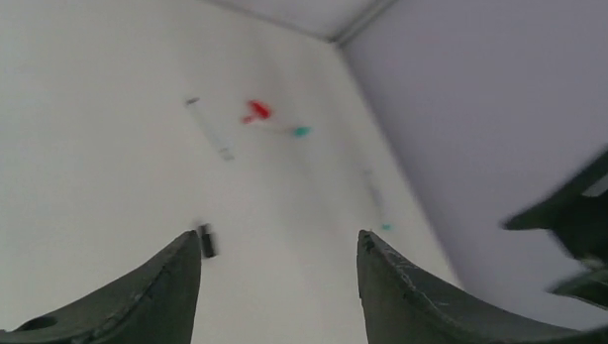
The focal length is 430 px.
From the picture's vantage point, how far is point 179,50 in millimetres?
550

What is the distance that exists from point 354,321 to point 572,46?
59.4 cm

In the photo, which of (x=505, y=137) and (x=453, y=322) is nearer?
(x=453, y=322)

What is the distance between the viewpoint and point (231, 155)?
0.52 meters

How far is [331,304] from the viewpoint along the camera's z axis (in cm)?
51.8

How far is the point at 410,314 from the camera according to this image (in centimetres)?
8.6

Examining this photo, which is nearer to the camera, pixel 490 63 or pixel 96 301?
pixel 96 301

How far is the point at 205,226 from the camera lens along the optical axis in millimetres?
430

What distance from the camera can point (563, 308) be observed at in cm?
76.4

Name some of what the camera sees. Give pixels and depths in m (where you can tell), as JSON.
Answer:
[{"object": "white pen", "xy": [209, 129], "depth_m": 0.515}, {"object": "black cap", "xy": [206, 240]}]

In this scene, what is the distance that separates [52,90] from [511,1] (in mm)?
763

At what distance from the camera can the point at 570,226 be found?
0.41 meters

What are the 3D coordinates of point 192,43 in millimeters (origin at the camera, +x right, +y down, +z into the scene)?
(-152, -174, 575)

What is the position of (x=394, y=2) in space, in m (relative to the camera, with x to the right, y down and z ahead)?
(0.188, -0.354, 0.913)

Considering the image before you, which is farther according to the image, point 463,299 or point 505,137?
point 505,137

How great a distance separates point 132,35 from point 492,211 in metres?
0.69

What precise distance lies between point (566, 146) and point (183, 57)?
0.65 meters

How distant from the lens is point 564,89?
2.457ft
